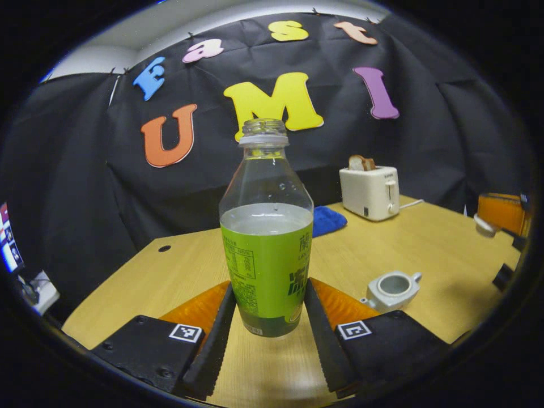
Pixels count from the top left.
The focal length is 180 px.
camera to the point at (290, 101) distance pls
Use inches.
23.1 in
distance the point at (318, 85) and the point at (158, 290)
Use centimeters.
91.7 cm
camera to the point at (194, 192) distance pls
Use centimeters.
67.9 cm
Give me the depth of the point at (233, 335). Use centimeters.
18.4 cm
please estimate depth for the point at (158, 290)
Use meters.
0.299 m
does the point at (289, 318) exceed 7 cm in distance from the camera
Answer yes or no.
Yes
